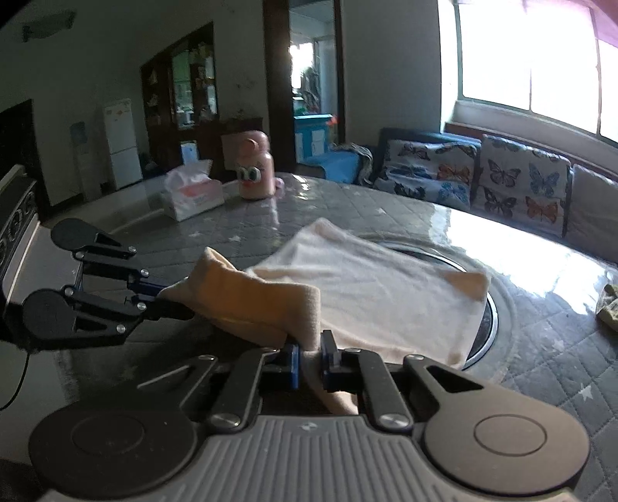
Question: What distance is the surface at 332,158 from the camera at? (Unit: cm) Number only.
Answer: 159.1

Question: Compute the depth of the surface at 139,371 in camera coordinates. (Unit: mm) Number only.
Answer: 240

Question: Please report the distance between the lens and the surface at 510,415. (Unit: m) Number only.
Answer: 0.050

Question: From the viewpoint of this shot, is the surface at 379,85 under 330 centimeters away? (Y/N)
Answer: Y

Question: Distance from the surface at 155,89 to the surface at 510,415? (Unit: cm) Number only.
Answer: 524.5

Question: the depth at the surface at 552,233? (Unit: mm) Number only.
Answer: 1214

